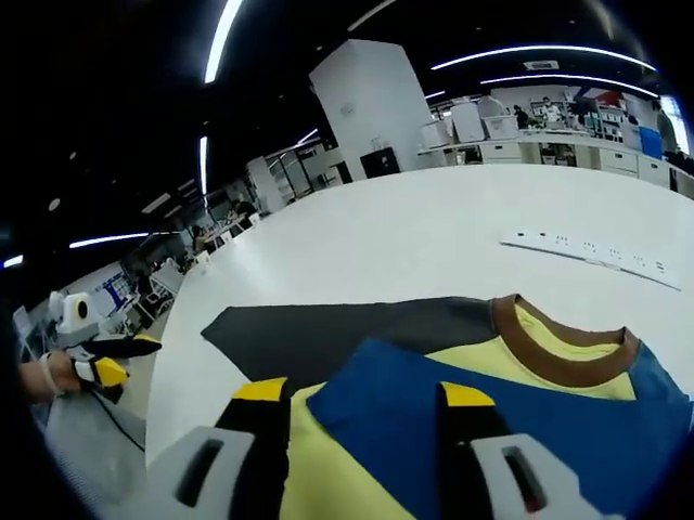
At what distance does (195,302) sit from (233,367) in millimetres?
430

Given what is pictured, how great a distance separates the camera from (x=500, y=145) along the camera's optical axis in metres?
1.445

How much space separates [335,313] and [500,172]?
652mm

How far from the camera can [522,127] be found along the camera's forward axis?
116.80 inches

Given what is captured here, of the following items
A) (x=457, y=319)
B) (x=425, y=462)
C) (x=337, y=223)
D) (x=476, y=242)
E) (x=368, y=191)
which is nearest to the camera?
(x=425, y=462)

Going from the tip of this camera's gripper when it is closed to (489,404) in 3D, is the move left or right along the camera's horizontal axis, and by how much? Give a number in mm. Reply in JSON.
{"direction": "right", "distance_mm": 45}

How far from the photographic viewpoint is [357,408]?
0.487ft

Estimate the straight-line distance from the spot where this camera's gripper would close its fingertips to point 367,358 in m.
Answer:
0.064

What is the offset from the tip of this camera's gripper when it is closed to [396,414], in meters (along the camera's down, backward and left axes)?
(0.039, -0.008, -0.014)

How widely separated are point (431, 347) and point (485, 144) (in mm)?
2111

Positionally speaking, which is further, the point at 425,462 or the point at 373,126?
the point at 373,126

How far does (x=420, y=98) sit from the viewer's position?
2.325 meters

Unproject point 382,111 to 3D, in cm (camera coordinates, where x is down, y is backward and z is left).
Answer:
(-193.2, -213.2, -25.9)

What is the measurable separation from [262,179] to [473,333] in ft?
20.223

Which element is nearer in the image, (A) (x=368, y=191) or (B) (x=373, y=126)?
(A) (x=368, y=191)

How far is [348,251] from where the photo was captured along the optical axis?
0.416 meters

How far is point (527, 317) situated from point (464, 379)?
0.075 metres

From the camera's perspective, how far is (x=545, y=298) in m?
0.163

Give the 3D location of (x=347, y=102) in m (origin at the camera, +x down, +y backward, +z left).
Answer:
(-2.186, -2.237, 0.154)

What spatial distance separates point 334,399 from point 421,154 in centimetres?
249.6

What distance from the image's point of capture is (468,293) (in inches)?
8.44

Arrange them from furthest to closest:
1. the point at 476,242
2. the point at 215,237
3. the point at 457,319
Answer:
the point at 215,237 > the point at 476,242 > the point at 457,319

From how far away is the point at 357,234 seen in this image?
18.85 inches

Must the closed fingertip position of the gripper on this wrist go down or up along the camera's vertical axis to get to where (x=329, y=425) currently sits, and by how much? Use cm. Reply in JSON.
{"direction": "down", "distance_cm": 5.3}

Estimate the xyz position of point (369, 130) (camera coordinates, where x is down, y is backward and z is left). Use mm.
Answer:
(-1742, -2306, -111)

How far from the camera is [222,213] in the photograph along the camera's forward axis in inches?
195.24
